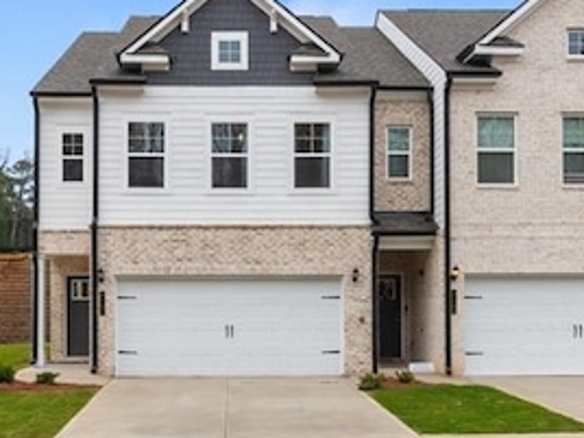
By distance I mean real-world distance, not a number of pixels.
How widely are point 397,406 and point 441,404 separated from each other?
2.60 ft

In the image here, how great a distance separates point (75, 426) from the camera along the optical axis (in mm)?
12287

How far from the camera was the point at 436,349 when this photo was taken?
63.1ft

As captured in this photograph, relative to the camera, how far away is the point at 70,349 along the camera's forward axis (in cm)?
2178

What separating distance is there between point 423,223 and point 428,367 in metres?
3.39

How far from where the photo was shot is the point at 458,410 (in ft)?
44.8

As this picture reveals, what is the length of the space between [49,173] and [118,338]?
4536 mm

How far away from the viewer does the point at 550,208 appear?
1933 centimetres

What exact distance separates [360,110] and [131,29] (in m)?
8.10

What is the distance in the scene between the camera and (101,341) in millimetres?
18073

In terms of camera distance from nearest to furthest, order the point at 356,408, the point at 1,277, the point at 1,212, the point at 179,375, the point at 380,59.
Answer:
the point at 356,408, the point at 179,375, the point at 380,59, the point at 1,277, the point at 1,212

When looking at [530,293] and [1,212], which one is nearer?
[530,293]

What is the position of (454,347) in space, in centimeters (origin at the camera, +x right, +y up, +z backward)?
(372, -299, -1891)

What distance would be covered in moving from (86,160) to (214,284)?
4.54 metres

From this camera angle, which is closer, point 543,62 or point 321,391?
point 321,391

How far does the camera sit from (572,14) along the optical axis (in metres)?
19.8

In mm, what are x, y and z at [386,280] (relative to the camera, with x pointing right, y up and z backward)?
(2468, -1628, -21549)

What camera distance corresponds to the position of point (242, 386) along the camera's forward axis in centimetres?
1680

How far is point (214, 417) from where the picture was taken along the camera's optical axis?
13.1 meters

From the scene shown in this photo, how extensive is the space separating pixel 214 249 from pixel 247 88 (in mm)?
3815

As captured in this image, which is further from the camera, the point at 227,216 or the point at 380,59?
the point at 380,59

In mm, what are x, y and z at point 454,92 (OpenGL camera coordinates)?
(3737, 2909, -19463)

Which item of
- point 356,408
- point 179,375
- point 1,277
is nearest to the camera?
point 356,408
